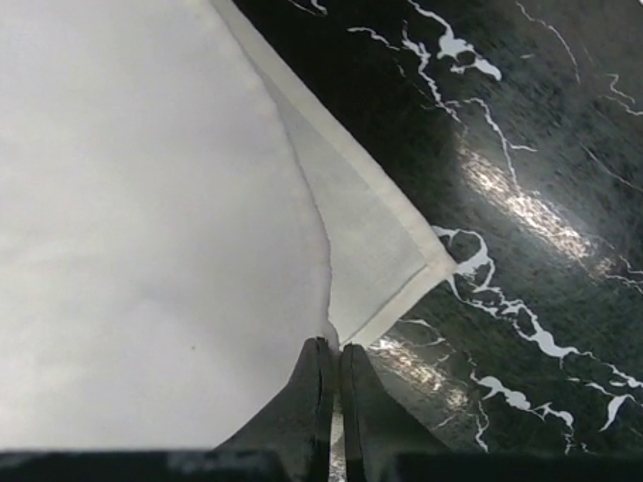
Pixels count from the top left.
range to the surface at [592, 44] = 203 mm.
the surface at [379, 64] range from camera = 216 mm.
the surface at [431, 216] camera range = 235 mm.
